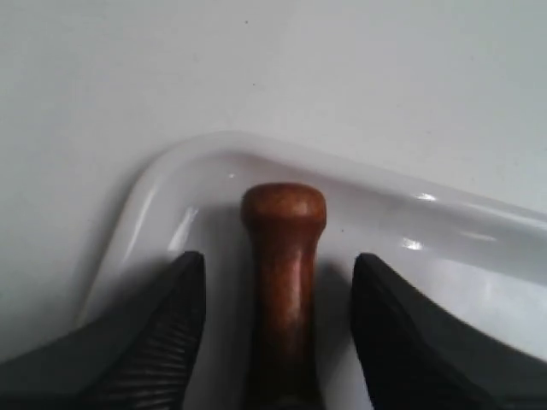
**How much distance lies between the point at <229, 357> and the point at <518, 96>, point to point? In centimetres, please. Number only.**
13.3

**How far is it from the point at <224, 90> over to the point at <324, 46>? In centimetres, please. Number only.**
4.0

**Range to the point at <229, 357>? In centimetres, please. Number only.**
12.6

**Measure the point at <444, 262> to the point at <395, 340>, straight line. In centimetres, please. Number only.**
5.8

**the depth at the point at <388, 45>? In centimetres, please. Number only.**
15.4

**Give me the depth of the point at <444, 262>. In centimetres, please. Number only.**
13.4

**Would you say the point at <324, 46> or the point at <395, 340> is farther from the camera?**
point at <324, 46>

